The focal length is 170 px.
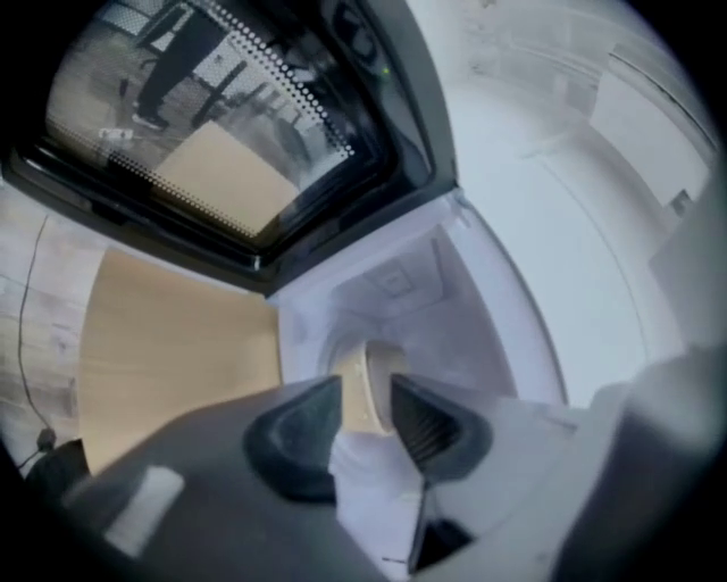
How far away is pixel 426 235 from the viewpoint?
0.139 m

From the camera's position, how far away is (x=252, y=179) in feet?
0.305

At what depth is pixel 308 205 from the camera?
0.124 m

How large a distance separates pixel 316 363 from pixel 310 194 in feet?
0.525

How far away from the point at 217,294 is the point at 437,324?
369 mm

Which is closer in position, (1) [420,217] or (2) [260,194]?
(2) [260,194]

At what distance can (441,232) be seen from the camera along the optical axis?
0.134 m

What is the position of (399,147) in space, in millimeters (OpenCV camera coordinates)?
(22, -93, 91)

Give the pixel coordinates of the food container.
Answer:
(369, 362)

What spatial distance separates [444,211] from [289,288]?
0.179 metres

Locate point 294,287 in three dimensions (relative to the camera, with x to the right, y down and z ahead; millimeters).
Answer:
(-80, -4, 189)

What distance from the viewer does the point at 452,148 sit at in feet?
0.293

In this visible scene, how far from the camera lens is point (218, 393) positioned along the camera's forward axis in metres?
0.115

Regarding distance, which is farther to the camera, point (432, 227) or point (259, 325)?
point (259, 325)

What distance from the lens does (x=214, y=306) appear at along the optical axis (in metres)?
0.144

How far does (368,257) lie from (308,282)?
0.240ft

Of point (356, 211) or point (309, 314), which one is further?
point (309, 314)

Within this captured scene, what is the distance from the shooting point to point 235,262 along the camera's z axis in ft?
0.450
